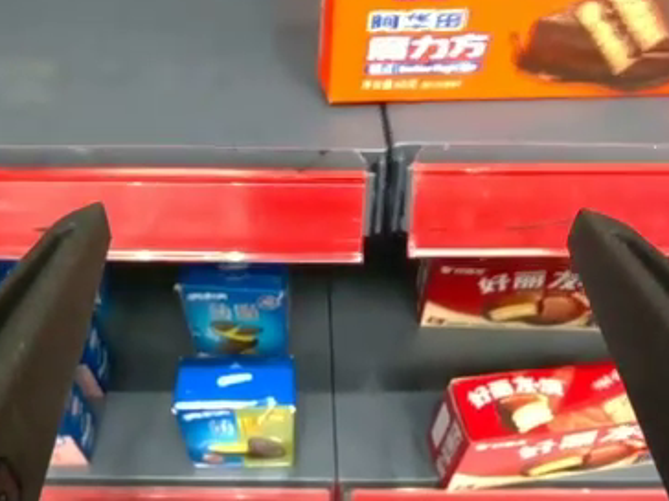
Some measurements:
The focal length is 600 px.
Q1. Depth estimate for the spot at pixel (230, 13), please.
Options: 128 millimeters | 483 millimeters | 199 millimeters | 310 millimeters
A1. 310 millimeters

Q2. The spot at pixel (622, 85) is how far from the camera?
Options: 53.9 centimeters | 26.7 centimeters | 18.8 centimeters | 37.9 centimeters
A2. 26.7 centimeters

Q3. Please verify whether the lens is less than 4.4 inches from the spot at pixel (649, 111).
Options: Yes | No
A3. No

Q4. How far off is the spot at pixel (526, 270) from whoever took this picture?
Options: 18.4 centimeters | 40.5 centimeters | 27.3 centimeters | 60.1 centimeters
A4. 60.1 centimeters

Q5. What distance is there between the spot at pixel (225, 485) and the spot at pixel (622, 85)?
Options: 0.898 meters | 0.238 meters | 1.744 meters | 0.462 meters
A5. 0.462 meters

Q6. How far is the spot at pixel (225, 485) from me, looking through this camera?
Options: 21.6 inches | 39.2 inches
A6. 21.6 inches

